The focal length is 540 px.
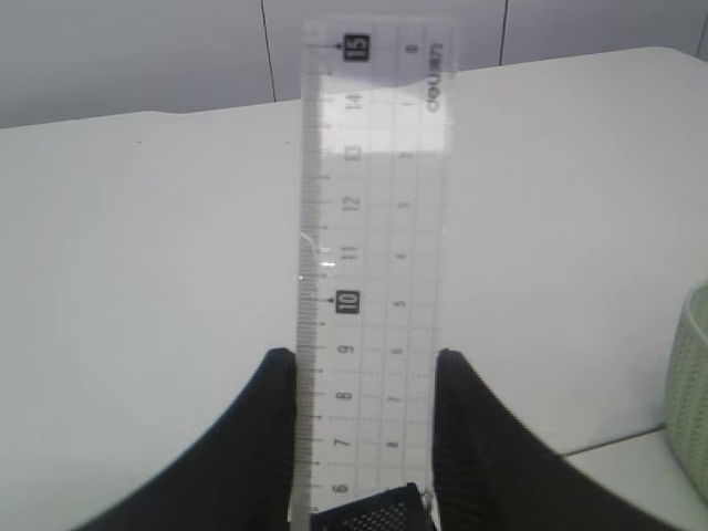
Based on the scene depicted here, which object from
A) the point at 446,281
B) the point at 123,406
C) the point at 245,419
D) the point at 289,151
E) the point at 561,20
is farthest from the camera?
the point at 561,20

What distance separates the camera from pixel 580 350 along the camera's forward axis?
0.37m

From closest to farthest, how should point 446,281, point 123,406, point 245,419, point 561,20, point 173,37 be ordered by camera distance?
point 245,419, point 123,406, point 446,281, point 173,37, point 561,20

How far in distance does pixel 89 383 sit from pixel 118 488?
8.6 centimetres

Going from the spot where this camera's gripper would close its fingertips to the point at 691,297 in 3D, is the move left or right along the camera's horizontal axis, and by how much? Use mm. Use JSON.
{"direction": "right", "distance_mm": 166}

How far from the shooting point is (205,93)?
84.0 centimetres

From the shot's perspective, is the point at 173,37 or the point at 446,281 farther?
the point at 173,37

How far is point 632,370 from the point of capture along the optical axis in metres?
0.35

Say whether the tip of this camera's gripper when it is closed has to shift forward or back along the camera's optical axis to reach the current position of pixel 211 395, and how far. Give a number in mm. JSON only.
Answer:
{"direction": "forward", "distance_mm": 225}

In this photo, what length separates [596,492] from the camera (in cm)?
7.0

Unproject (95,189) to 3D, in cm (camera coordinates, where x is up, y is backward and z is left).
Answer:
(6.0, -56.5, 26.7)

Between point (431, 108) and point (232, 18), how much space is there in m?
0.77

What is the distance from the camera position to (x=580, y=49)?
0.95 m

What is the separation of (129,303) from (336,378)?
1.153 ft

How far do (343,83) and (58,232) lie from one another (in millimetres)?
480

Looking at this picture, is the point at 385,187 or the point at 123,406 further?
the point at 123,406

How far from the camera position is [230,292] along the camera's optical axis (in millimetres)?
427

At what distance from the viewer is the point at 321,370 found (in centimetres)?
11.2

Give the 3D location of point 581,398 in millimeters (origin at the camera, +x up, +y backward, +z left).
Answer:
(-92, -335, -139)

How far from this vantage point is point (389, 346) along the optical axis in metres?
0.11

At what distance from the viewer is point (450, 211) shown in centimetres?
50.8

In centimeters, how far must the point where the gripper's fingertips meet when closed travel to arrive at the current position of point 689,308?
22.2

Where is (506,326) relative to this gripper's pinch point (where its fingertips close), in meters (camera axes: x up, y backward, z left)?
(-0.024, -0.266, -0.105)

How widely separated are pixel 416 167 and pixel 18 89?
83.5cm

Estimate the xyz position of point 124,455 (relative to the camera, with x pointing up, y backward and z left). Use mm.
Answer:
(-118, -314, 131)

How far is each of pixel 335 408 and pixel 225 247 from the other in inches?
14.97
